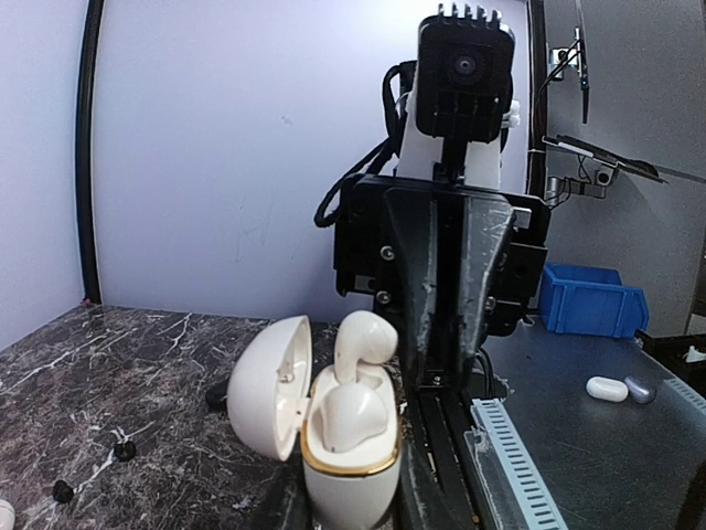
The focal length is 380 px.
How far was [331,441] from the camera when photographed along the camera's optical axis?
0.072m

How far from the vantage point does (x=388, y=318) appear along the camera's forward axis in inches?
6.22

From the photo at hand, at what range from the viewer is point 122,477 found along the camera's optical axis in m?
0.296

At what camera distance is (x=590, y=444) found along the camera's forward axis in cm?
35.2

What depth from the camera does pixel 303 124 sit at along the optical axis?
0.715 m

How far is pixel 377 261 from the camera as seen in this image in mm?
177

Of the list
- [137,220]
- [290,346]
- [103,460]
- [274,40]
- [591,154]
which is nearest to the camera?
[290,346]

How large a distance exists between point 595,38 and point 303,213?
0.921 metres

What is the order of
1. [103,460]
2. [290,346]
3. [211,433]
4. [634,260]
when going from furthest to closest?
[634,260] > [211,433] > [103,460] > [290,346]

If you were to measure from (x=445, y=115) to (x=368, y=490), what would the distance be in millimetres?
130

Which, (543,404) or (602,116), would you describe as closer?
(543,404)

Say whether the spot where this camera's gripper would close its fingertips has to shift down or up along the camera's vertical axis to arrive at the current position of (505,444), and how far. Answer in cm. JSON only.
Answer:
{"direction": "down", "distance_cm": 14.9}

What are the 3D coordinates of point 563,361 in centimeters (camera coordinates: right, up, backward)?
(37.5, -16.2, -56.1)

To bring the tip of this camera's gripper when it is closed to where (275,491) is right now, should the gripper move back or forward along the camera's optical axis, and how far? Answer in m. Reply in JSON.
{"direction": "back", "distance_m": 0.022}

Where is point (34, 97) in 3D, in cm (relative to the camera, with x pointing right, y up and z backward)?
(-64.1, 35.0, -54.6)

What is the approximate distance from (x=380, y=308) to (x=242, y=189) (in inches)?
25.68

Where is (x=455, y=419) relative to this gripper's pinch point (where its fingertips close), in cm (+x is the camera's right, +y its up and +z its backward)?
(13.5, -13.4, -33.8)

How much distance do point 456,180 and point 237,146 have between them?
2.150 feet

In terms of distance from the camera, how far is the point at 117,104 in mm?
713

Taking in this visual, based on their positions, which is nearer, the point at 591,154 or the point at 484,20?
the point at 484,20

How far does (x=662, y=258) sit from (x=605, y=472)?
988 millimetres

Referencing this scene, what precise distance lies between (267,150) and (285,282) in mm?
275

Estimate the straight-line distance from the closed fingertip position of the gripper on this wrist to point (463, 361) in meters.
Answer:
0.042

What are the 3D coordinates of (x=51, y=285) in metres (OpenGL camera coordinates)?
(-0.649, -0.041, -0.665)

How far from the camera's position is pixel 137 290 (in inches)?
32.25

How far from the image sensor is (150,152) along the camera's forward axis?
2.425 ft

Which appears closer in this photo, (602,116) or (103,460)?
(103,460)
